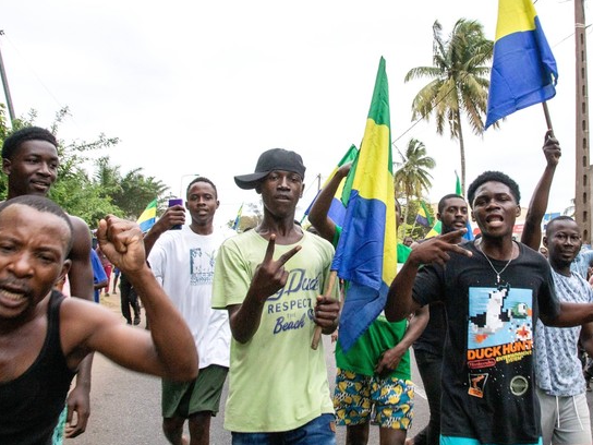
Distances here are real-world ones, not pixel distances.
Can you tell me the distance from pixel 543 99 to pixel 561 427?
2092mm

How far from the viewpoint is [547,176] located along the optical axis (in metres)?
3.73

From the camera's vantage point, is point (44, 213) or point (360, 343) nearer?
point (44, 213)

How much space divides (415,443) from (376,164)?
2.35m

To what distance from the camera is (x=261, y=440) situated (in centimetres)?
288

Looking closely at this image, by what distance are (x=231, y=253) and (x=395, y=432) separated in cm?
158

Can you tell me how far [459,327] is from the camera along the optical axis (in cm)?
304

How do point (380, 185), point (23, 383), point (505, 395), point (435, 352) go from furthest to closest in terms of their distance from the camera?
point (435, 352) → point (380, 185) → point (505, 395) → point (23, 383)

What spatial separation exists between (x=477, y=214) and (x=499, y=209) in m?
0.13

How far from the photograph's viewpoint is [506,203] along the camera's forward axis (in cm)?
311

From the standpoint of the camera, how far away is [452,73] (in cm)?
2559

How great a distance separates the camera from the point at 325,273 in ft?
10.8

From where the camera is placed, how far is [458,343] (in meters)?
3.03

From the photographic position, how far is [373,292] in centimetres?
335

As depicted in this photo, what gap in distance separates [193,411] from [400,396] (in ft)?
4.42

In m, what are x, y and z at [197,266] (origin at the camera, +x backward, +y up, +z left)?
(-4.73, -0.33, 0.73)

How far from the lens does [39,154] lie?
10.9 feet

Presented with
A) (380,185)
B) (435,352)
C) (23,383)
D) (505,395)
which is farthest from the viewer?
(435,352)

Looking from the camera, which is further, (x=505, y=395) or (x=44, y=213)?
(x=505, y=395)

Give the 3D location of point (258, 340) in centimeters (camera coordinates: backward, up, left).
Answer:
(-296, -55, 17)

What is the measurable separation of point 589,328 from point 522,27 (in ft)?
7.10

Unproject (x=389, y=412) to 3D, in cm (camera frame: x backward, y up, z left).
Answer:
(-381, -116, -58)

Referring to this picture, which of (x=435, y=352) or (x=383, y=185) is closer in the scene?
(x=383, y=185)
